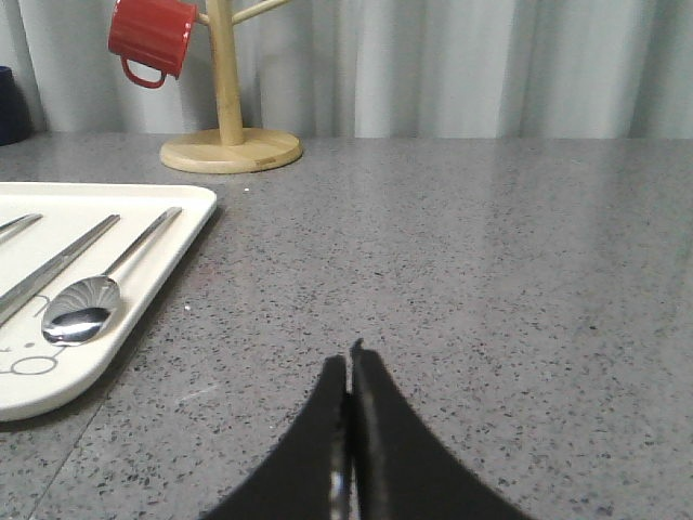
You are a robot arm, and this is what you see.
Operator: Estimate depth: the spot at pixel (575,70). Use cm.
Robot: Approximately 61.0 cm.
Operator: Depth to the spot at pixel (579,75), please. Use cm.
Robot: Approximately 61.1 cm.
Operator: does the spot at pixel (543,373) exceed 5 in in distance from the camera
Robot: Yep.
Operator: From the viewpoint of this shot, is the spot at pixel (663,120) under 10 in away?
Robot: Nope.
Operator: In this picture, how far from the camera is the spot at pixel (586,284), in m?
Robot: Approximately 0.327 m.
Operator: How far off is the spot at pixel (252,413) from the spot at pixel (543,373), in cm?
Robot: Approximately 13.5 cm.
